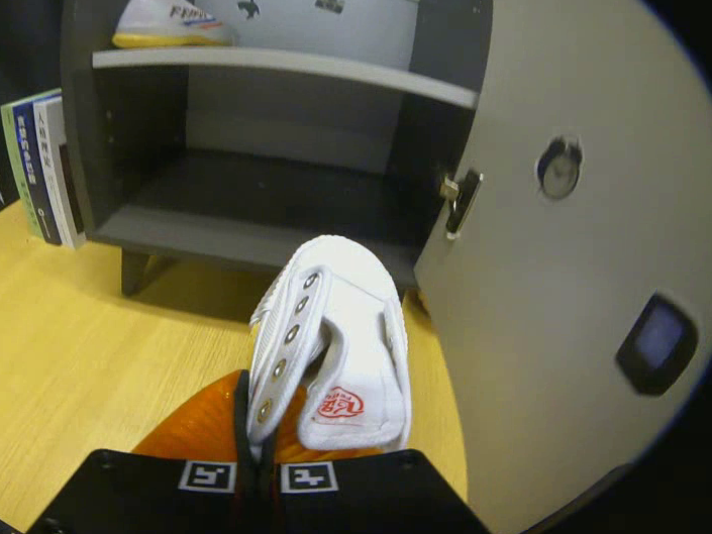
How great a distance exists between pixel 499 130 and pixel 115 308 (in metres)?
0.432

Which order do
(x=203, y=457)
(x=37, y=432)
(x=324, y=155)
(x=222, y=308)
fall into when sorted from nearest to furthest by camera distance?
(x=203, y=457) < (x=37, y=432) < (x=222, y=308) < (x=324, y=155)

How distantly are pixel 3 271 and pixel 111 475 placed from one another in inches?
19.80

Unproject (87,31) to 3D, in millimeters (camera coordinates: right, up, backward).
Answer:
(-200, 227, -132)

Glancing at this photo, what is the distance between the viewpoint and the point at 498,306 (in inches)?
7.82

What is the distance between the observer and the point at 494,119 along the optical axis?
20.5cm

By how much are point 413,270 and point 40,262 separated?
19.69 inches

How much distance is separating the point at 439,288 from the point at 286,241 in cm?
15.4

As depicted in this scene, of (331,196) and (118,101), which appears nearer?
(118,101)

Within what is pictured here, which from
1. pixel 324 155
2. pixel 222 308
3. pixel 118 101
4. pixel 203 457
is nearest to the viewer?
pixel 203 457

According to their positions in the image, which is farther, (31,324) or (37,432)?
(31,324)

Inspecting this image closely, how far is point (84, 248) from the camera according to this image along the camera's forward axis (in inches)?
14.30

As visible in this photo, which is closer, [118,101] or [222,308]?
[118,101]

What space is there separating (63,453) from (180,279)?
0.287 meters

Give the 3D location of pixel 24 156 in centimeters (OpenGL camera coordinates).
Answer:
(-42.0, 16.5, -24.4)

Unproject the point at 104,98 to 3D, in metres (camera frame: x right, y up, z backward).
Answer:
(-0.221, 0.183, -0.201)

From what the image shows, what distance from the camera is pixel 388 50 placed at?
15.36 inches

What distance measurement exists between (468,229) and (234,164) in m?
0.361

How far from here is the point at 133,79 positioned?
23.6cm

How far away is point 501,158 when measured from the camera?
0.202 meters

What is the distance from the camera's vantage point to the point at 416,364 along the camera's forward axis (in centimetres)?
36.6

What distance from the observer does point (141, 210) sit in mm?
300

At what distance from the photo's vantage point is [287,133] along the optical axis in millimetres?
467
